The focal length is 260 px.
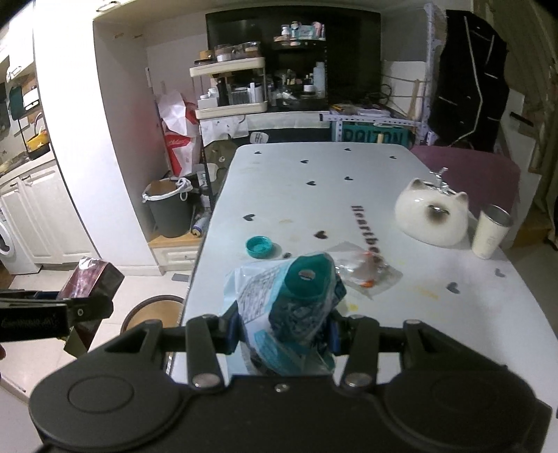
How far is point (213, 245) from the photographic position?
1.656 feet

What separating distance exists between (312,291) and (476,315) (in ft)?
1.327

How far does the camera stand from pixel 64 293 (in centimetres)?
15.5

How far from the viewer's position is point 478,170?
0.906 meters

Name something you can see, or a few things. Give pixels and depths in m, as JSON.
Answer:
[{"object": "crumpled blue-and-teal snack bag", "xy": [289, 300], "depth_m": 0.103}]

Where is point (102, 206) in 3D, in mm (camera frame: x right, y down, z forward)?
(-962, -190, 1120)

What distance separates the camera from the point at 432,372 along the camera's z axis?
0.053 m

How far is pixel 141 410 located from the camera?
0.040 m

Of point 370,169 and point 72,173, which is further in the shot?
point 72,173

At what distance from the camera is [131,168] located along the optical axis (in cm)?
110.0

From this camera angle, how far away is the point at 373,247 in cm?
48.5

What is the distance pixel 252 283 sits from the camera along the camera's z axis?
0.378 feet

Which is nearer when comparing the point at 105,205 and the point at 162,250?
the point at 105,205

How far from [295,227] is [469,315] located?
0.381m

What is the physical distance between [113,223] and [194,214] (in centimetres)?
46.5

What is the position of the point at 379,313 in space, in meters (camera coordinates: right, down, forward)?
(0.145, 0.108, 0.368)

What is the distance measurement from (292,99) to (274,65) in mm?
188

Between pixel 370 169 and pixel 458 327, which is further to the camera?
pixel 370 169
